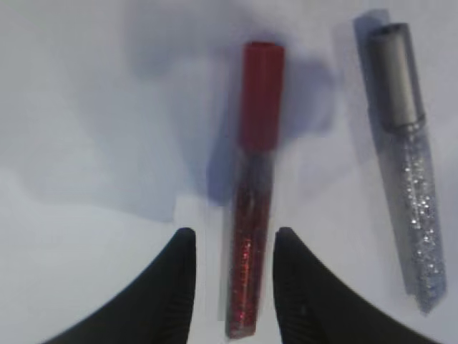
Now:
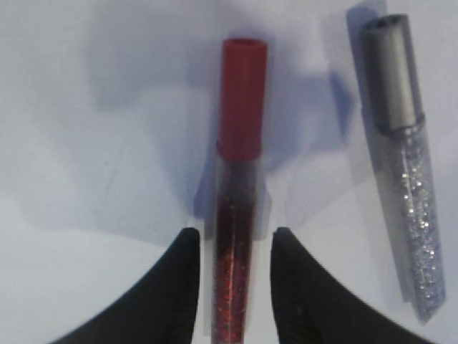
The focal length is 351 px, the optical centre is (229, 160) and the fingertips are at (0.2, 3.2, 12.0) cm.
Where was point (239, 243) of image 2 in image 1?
[255, 229]
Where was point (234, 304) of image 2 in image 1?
[249, 288]
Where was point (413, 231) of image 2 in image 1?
[415, 223]
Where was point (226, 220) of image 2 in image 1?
[244, 206]
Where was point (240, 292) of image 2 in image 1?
[255, 276]
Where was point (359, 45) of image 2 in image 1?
[366, 50]
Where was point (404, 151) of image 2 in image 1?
[407, 147]
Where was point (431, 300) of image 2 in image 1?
[432, 291]
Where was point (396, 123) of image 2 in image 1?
[399, 120]
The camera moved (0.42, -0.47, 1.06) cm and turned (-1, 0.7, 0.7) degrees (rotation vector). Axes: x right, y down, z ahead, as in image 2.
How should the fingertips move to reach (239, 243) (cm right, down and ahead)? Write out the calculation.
In image 1: (255, 229)
Lens distortion: small
Corrected for the turn = (255, 229) rotated by (1, -0.7, -0.7) degrees = (251, 222)
Shift in y = 222 - 243 = -21 px
Pixels from centre = 222 - 160 = 62 px
Depth = (focal length × move down - pixels from centre × move ahead) / shift = (351 × (-0.47) - 62 × 1.06) / (-21) = (-164.97 - 65.72) / (-21) = -230.69 / (-21) = 11.0 cm
Right of the camera = (x - centre x) × depth / focal length = (239 - 229) × 11.0 / 351 = 0.3 cm
Down from the camera = (y - centre y) × depth / focal length = (243 - 160) × 11.0 / 351 = 2.6 cm
Offset = (right, down, depth) - fingertips = (0.3, 2.6, 11.0) - (0.2, 3.2, 12.0) = (0.1, -0.6, -1.0) cm
If I closed now, would that point be between the fingertips? yes
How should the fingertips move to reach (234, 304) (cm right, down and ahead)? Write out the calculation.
In image 1: (249, 288)
Lens distortion: small
Corrected for the turn = (249, 288) rotated by (1, -0.7, -0.7) degrees = (246, 281)
Shift in y = 281 - 304 = -23 px
Pixels from centre = 281 - 160 = 121 px
Depth = (focal length × move down - pixels from centre × move ahead) / shift = (351 × (-0.47) - 121 × 1.06) / (-23) = (-164.97 - 128.26) / (-23) = -293.23 / (-23) = 12.7 cm
Right of the camera = (x - centre x) × depth / focal length = (234 - 229) × 12.7 / 351 = 0.2 cm
Down from the camera = (y - centre y) × depth / focal length = (304 - 160) × 12.7 / 351 = 5.2 cm
Offset = (right, down, depth) - fingertips = (0.2, 5.2, 12.7) - (0.2, 3.2, 12.0) = (0.0, 2.0, 0.7) cm
If I closed now, would that point be between the fingertips? no
